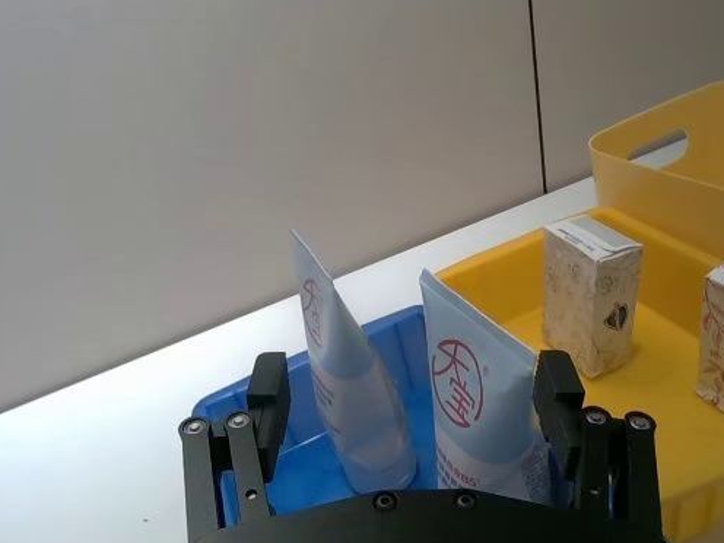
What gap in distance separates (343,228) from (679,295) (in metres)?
0.31

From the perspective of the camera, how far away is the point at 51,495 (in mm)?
414

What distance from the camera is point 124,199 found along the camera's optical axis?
0.48 meters

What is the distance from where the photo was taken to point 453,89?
0.56 meters

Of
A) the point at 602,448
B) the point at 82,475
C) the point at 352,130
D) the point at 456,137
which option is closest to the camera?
the point at 602,448

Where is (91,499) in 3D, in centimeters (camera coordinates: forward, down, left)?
(40.4, 16.1, 19.0)

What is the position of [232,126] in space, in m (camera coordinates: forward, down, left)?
(0.484, -0.119, 0.106)

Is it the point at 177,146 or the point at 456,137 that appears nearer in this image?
the point at 177,146

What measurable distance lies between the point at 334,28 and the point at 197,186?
0.17m

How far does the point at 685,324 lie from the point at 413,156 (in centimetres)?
29.5

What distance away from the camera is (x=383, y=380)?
1.022ft

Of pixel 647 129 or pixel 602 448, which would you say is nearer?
pixel 602 448

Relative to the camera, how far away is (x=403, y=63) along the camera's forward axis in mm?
522

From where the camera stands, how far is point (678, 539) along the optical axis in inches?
11.08

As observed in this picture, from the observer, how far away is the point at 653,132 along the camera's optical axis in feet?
1.70

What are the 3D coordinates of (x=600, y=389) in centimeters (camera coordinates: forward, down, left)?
(39.5, 8.3, -16.9)

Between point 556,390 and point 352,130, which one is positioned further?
point 352,130

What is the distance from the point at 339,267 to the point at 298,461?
24.5 centimetres

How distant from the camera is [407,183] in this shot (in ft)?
1.95

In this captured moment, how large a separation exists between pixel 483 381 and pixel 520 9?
1.468 ft

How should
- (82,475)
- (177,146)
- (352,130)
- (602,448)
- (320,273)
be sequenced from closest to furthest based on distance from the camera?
(602,448) < (320,273) < (82,475) < (177,146) < (352,130)

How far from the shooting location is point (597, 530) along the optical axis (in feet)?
0.36

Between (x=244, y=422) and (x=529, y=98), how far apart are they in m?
0.55
